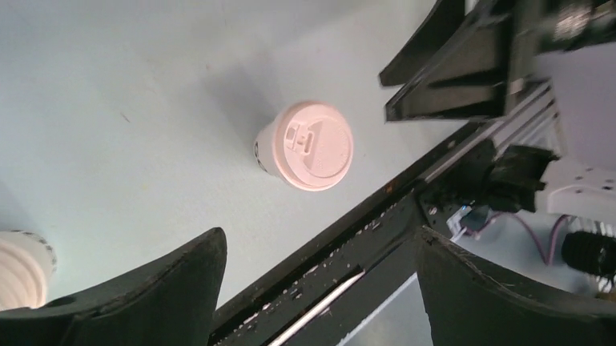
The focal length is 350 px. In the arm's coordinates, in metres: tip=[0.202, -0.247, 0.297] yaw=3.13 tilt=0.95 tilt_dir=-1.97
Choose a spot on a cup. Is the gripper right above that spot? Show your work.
Cup: pixel (18, 254)
Where the gripper would land: (209, 202)
Error right in the picture ≈ -0.148 m
Error up in the picture ≈ -0.026 m
Picture right, in the arm's axes = (cos(yaw), sin(yaw)) = (cos(3.13), sin(3.13)) = (-1.000, 0.012)
Picture up, in the arm's axes = (-sin(yaw), cos(yaw)) = (-0.012, -1.000)
Move = error right × picture right + error up × picture up = -0.148 × (-1.000, 0.012) + (-0.026) × (-0.012, -1.000) = (0.148, 0.024) m
Target = tip + move = (0.202, -0.247) + (0.148, 0.024) = (0.350, -0.223) m
Length of the move = √(0.148² + 0.024²) = 0.150 m
Lined up (within 0.02 m)? 0.150 ≥ 0.02, so no
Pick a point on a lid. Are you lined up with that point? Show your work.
Lid: pixel (312, 142)
Where the gripper would land: (209, 202)
Error right in the picture ≈ 0.077 m
Error up in the picture ≈ 0.061 m
Picture right, in the arm's axes = (cos(yaw), sin(yaw)) = (cos(3.13), sin(3.13)) = (-1.000, 0.012)
Picture up, in the arm's axes = (-sin(yaw), cos(yaw)) = (-0.012, -1.000)
Move = error right × picture right + error up × picture up = 0.077 × (-1.000, 0.012) + 0.061 × (-0.012, -1.000) = (-0.078, -0.060) m
Target = tip + move = (0.202, -0.247) + (-0.078, -0.060) = (0.124, -0.307) m
Length of the move = √((-0.078)² + (-0.060)²) = 0.098 m
Lined up (within 0.02 m)? 0.098 ≥ 0.02, so no
